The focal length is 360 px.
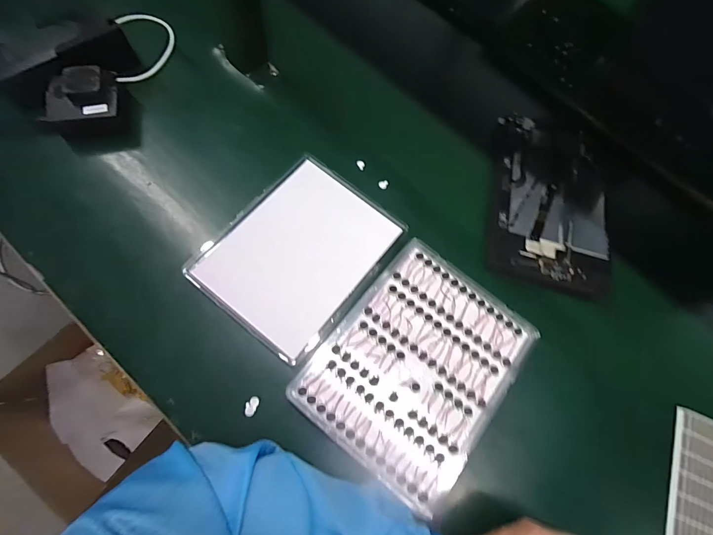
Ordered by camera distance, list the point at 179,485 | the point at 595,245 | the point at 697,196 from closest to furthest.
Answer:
the point at 179,485
the point at 595,245
the point at 697,196

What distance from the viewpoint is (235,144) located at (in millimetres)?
489

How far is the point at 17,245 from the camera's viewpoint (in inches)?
14.83

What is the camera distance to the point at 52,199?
0.420 metres

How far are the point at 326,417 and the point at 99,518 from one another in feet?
0.577

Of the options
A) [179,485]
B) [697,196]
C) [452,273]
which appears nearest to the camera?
[179,485]

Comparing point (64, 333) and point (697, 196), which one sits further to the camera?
point (64, 333)

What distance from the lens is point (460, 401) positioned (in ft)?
1.153

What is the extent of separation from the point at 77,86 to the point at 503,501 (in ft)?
2.196

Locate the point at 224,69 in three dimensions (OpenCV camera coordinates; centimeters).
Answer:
(-18.6, -27.9, 50.3)

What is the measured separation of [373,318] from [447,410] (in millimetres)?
114

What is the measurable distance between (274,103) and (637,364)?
0.579 m

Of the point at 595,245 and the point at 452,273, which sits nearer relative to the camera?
the point at 452,273

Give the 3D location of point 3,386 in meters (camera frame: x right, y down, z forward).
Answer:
(-0.695, 0.234, 0.703)

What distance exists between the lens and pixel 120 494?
27.0cm

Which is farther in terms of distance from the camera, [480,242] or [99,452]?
[99,452]

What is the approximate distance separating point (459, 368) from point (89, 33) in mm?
632

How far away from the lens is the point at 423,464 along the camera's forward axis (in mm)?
329

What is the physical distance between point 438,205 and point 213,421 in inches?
14.26

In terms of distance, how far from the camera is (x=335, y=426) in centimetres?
33.3

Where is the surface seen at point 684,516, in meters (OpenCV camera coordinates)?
(0.337, 0.256, 0.366)

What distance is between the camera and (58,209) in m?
0.435

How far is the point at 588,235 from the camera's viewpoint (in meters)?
0.448
